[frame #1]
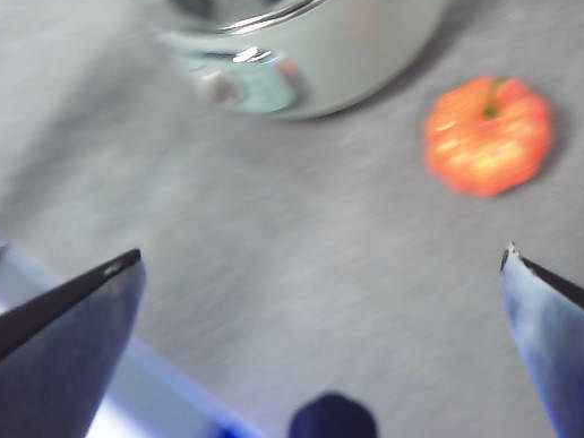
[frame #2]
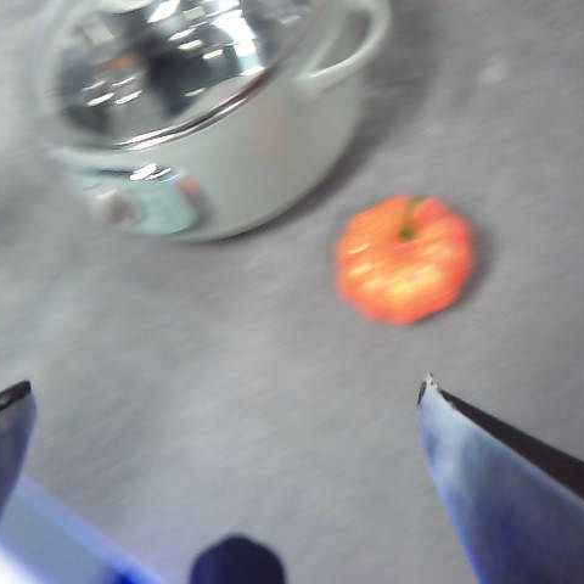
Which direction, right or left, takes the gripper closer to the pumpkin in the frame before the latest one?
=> Right
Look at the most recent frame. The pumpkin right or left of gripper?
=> Right
